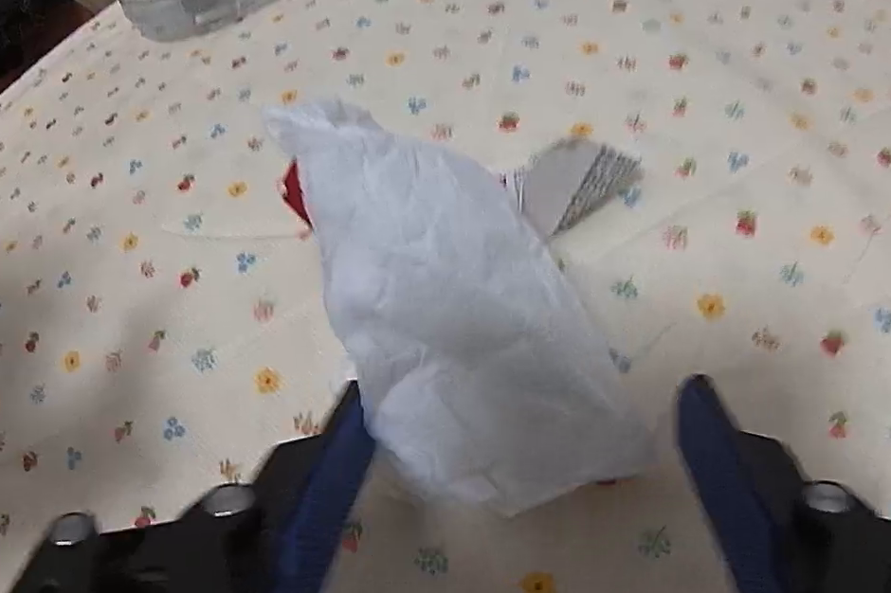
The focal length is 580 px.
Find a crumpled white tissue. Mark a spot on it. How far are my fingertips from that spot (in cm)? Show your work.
Where the fingertips would meet: at (528, 394), depth ≈ 12.9 cm
Crumpled white tissue: at (449, 315), depth ≈ 10.8 cm
Forward = object depth - fingertip depth = 10.8 - 12.9 = -2.1 cm
Right of the fingertips ≈ -1.5 cm
Down from the fingertips ≈ -2.1 cm
Straight-line distance = √(forward² + right² + down²) = √((-2.1)² + (-1.5)² + (-2.1)²) = 3.3 cm
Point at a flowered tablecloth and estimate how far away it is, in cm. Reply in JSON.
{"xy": [857, 173], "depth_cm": 18.2}
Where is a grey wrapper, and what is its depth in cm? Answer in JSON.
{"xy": [587, 183], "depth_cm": 16.3}
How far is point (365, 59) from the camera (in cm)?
23.3
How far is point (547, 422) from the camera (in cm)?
11.1
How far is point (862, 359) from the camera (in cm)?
14.0
